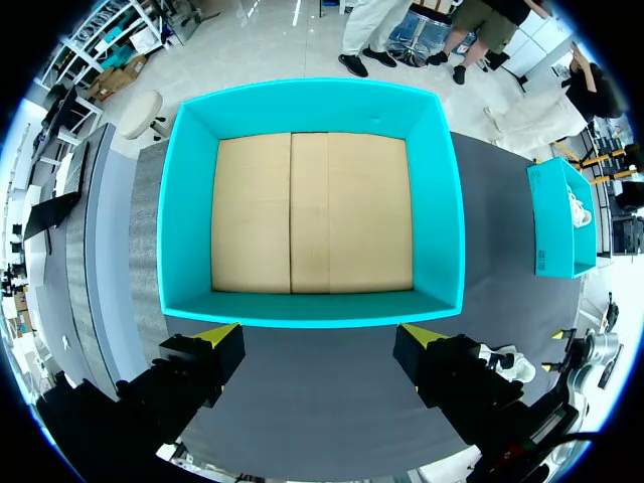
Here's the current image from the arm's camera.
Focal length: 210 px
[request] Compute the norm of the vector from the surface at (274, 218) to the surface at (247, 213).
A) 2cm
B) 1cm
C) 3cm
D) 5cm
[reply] D) 5cm
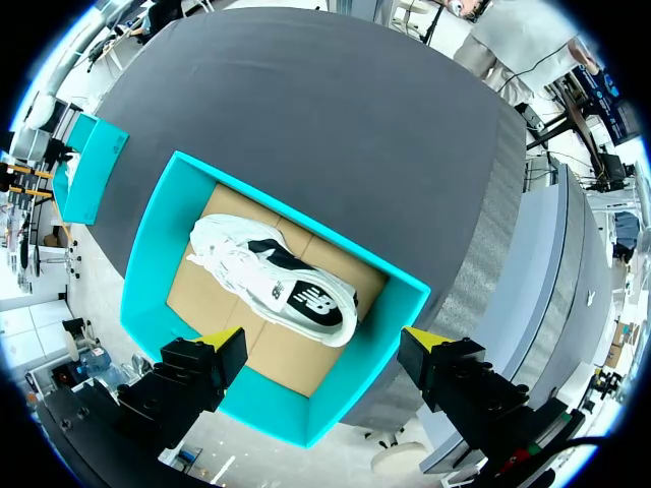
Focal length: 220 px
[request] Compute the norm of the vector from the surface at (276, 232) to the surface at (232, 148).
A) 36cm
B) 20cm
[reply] B) 20cm
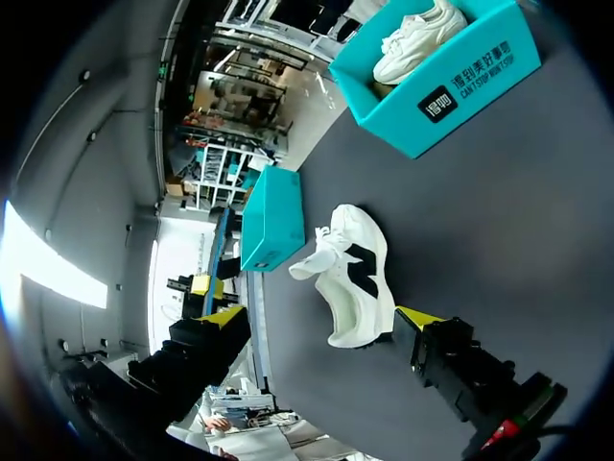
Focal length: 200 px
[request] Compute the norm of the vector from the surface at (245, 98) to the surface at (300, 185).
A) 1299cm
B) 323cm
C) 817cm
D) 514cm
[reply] D) 514cm
